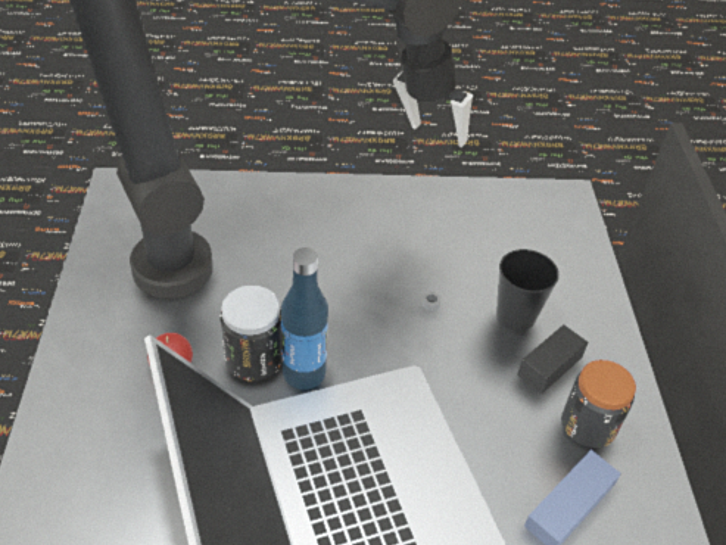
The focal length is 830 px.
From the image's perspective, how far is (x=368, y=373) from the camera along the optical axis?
3.807 ft

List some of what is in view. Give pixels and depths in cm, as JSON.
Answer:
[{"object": "jar", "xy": [598, 404], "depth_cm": 103.4}, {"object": "laptop", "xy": [333, 526], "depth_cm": 99.1}, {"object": "block", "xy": [572, 501], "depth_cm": 101.6}, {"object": "bottle", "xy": [304, 324], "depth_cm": 103.4}]

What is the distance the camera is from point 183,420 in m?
0.89

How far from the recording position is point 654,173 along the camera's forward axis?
146.3 centimetres

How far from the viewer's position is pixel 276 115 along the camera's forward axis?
261.8 centimetres

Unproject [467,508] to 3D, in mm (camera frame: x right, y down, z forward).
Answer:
(126, 286, 1018)

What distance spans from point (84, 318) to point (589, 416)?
2.336 ft

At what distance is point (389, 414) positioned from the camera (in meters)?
1.10

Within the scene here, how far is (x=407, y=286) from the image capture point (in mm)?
1276

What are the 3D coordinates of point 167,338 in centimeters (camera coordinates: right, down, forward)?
(-26.1, 8.7, 109.9)

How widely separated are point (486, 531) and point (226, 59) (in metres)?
2.19

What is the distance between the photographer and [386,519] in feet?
3.28

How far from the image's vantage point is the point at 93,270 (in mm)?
1262
